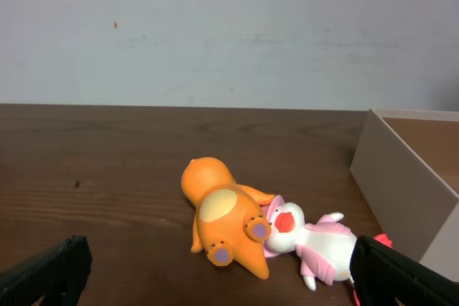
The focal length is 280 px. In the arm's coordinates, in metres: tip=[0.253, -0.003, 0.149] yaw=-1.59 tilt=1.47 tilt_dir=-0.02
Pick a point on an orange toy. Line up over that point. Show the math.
Orange toy: pixel (232, 228)
Spot straight below the gripper: below the image
Error right in the image ≈ 0.017 m
Error up in the image ≈ 0.109 m
Image right, in the arm's axes = (cos(yaw), sin(yaw)) = (cos(-1.59), sin(-1.59)) = (-0.019, -1.000)
Image up, in the arm's axes = (-sin(yaw), cos(yaw)) = (1.000, -0.019)
Move = error right × image right + error up × image up = 0.017 × (-0.019, -1.000) + 0.109 × (1.000, -0.019) = (0.109, -0.019) m
Goal = tip + move = (0.253, -0.003) + (0.109, -0.019) = (0.362, -0.022) m
Distance to move = √(0.109² + (-0.019)²) = 0.111 m
Lined up before the move (within 0.02 m)? 0.111 ≥ 0.02, so no
